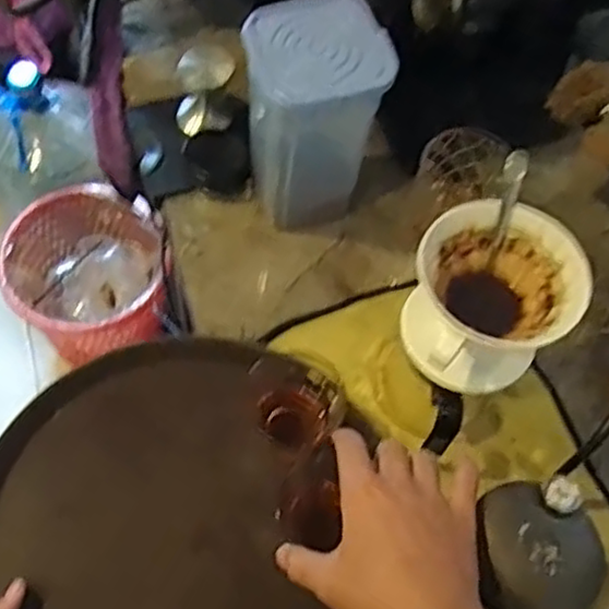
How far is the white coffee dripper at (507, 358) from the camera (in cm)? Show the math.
Edges: (495, 198), (495, 392)
True size ≈ 14.3 cm
Size in the image = 392 - 198 = 194 px
Focal length ≈ 740 px
Distance from the camera = focal length × true size / size in the image = 740 × 14.3 / 194 = 54.5 cm
